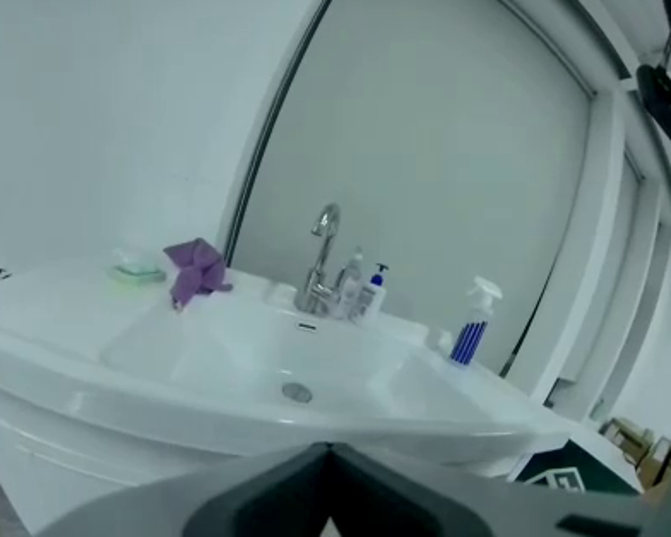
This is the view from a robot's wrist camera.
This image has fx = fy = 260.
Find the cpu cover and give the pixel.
no cpu cover in view
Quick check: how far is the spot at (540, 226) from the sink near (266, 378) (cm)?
~142.9cm
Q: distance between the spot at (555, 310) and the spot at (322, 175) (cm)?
~135.8cm
